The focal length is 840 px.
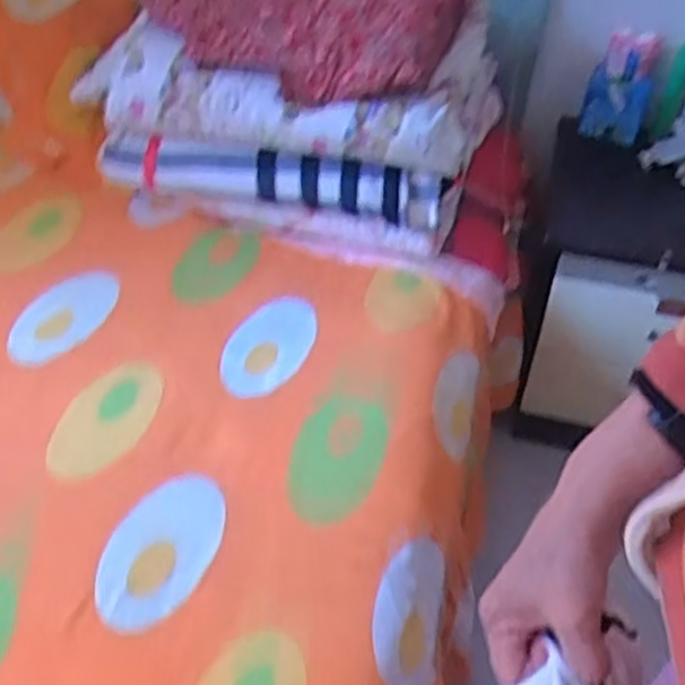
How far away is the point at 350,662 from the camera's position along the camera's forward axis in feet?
2.929

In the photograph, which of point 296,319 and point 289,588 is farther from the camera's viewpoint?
point 296,319

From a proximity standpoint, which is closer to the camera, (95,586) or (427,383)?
(95,586)

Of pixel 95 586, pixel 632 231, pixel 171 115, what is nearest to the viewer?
pixel 95 586

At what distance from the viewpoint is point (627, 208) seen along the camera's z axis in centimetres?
150.9

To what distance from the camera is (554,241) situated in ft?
4.863

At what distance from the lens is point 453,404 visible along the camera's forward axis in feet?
3.862

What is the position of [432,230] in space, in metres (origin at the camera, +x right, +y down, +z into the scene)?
(0.146, -0.183, 1.350)

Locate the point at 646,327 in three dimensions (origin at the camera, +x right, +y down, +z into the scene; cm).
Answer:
(55.3, -2.8, 151.4)

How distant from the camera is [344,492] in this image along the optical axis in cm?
105.2

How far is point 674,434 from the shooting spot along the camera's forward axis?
454 mm

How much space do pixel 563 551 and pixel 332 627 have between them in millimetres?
507

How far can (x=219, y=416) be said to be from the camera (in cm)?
112.7

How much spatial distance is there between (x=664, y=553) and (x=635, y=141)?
143.7cm

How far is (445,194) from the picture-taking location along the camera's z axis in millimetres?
1284

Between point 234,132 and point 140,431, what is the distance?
1.679ft

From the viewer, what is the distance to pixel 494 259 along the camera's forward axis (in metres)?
1.473

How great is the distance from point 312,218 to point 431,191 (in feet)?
0.699

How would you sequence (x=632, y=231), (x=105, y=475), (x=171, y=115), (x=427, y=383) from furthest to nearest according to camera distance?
(x=632, y=231), (x=171, y=115), (x=427, y=383), (x=105, y=475)

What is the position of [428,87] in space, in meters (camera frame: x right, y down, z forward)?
(0.130, -0.383, 1.236)

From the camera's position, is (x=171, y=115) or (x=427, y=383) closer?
(x=427, y=383)

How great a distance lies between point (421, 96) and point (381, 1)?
16.4cm

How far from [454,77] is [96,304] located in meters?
0.659
